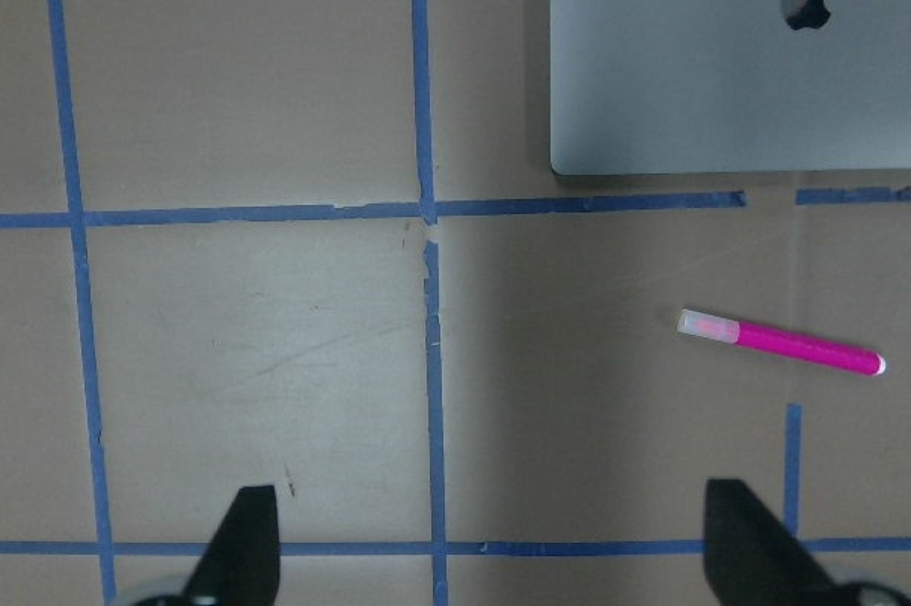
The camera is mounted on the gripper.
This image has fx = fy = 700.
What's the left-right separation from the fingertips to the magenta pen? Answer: right: 223 millimetres
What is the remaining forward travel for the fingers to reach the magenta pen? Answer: 289 millimetres
